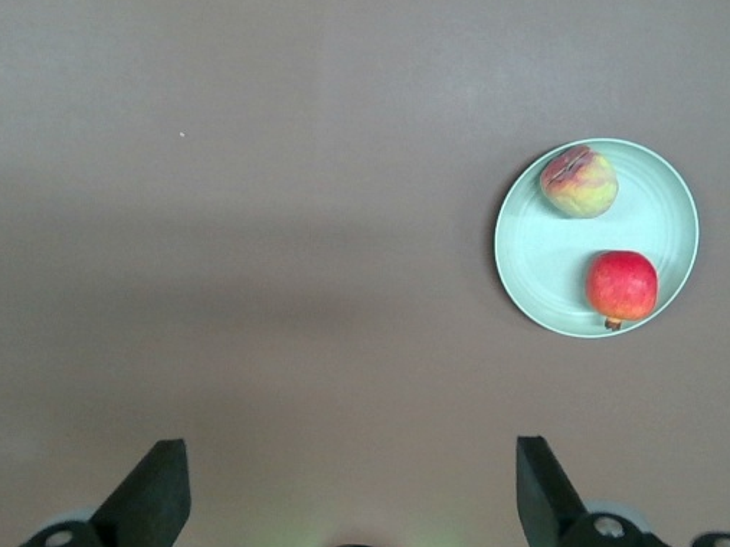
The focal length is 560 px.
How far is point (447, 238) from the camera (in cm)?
64.7
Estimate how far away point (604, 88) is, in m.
0.608
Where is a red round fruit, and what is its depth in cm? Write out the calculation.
Pixel: (621, 287)
Edges: (622, 251), (622, 320)
Size in pixels = 320 − 251 = 69 px
True size ≈ 7.3 cm
Depth = focal length × true size / size in pixels = 560 × 7.3 / 69 = 59.2 cm
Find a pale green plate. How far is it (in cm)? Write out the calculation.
Pixel: (547, 249)
Edges: (496, 238), (697, 238)
Size in pixels = 697 − 496 = 201 px
True size ≈ 22.4 cm
Depth = focal length × true size / size in pixels = 560 × 22.4 / 201 = 62.4 cm
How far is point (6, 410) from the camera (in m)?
0.716
